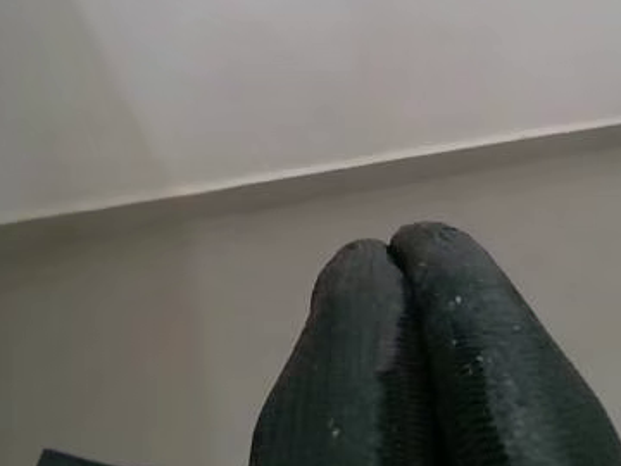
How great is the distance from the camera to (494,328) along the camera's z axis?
69 millimetres

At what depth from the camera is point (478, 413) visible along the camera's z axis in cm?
6.4

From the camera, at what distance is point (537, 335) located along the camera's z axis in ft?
0.230

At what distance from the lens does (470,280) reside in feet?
0.250

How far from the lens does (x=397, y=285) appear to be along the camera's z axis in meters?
0.081

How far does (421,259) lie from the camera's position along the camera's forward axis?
83mm

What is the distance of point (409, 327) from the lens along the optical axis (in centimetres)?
7.5

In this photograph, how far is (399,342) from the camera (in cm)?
7.2

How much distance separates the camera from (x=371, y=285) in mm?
80
